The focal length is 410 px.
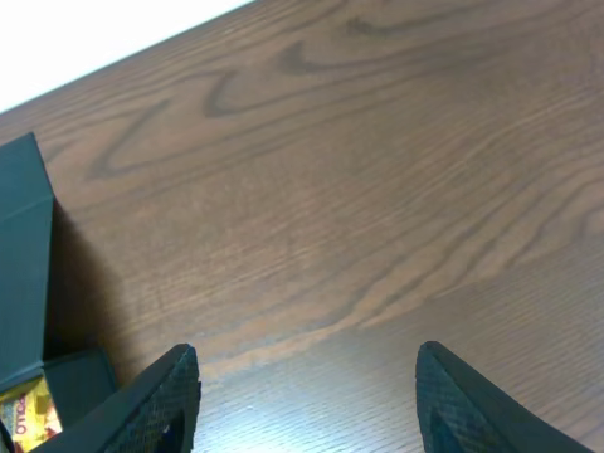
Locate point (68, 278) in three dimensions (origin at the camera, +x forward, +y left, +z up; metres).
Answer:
(0.411, 0.236, -0.053)

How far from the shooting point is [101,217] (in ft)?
1.364

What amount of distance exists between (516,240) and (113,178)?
399mm

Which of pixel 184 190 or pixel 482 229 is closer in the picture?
pixel 482 229

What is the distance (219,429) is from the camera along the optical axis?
1.244ft

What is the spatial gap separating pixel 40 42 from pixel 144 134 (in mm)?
136

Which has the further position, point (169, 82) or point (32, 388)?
point (169, 82)

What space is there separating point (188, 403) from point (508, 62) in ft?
1.415

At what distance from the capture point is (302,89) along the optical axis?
0.412 m

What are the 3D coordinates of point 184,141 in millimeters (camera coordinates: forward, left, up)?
(417, 120, 87)

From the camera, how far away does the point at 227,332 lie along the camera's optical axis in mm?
390

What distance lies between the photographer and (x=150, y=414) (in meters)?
0.067

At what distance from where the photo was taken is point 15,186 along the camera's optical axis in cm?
42.6

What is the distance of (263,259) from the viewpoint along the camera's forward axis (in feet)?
1.295

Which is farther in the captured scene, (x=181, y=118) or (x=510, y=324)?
(x=181, y=118)

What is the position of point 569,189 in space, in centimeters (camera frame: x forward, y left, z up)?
(37.6, -24.8, 3.5)

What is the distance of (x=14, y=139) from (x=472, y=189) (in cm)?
47.7

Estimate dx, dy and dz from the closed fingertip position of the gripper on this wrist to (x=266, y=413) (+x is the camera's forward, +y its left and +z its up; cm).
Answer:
(28.2, 3.3, -13.8)

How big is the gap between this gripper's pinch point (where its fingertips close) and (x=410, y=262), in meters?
0.304

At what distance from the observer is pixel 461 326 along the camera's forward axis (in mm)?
370

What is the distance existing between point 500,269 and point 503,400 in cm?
34.2

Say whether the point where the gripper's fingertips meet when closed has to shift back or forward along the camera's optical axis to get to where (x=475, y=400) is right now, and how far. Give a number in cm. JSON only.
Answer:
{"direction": "back", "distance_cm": 2.9}

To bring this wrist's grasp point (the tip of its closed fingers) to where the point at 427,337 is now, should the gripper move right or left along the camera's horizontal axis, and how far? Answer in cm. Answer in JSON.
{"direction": "right", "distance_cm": 11.4}

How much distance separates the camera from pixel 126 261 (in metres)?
0.407

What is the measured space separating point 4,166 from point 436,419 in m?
0.500
